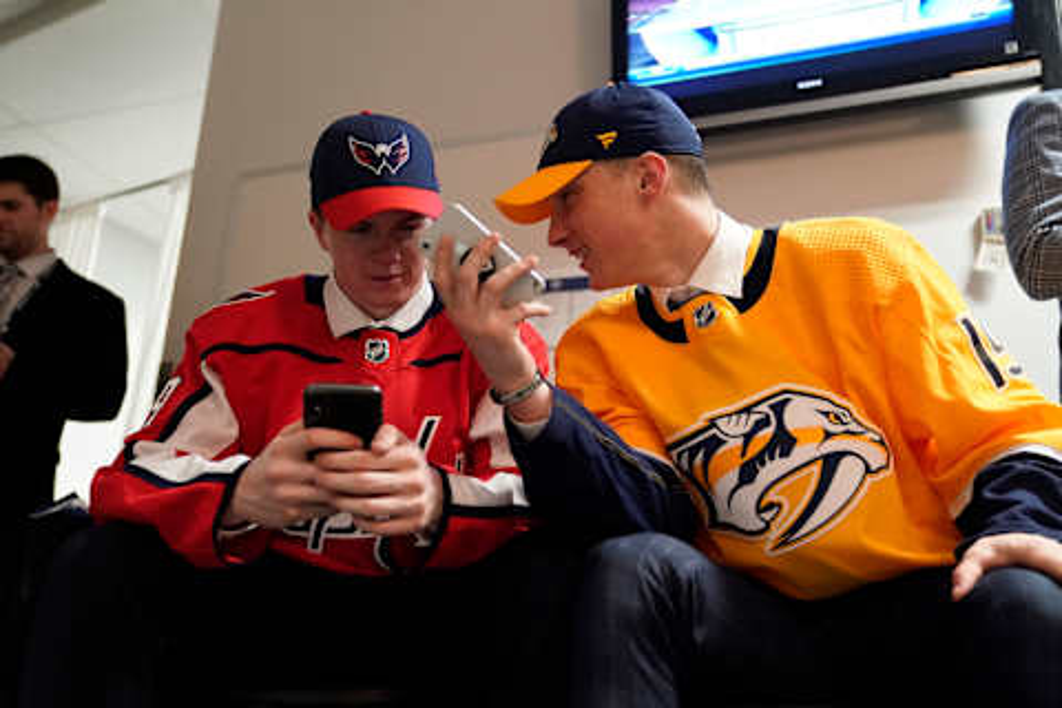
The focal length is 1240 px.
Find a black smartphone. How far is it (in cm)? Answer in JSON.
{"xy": [344, 408], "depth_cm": 128.8}
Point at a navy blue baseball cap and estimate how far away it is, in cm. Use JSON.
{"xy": [600, 140], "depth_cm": 151.8}
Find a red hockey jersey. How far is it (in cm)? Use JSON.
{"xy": [264, 401], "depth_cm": 158.8}
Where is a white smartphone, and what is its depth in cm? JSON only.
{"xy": [470, 240], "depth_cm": 129.4}
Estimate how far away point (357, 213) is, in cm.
161.2
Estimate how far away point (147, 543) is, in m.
1.404
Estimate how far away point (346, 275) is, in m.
1.654
